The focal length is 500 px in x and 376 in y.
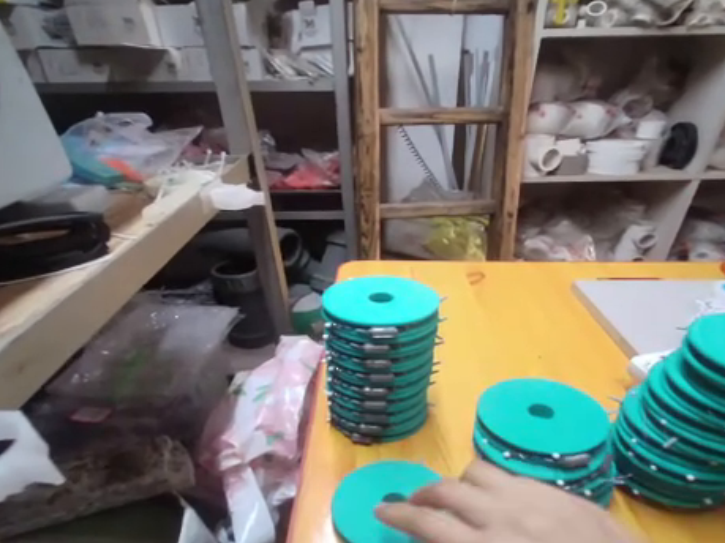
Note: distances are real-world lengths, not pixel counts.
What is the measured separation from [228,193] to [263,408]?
0.239m

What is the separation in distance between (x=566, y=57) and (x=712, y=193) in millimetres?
859

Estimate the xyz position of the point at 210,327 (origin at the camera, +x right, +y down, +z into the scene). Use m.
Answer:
(-0.190, 0.095, 0.630)

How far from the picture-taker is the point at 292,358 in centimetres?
50.2

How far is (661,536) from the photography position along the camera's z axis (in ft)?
0.970

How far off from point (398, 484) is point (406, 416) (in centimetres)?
6.4

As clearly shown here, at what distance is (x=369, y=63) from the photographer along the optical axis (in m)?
1.071

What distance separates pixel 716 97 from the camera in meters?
1.279

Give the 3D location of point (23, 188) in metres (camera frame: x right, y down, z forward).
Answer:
(-0.213, -0.069, 0.326)

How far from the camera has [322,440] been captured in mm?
379

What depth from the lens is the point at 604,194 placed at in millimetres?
1590

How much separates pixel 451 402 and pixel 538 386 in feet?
0.351

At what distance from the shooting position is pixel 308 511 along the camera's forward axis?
31.7 centimetres

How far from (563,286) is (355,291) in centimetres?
38.3

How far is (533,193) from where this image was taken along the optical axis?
68.24 inches

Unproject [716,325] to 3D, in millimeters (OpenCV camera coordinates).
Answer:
(193, 40, 268)

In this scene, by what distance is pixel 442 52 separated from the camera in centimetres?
132.9
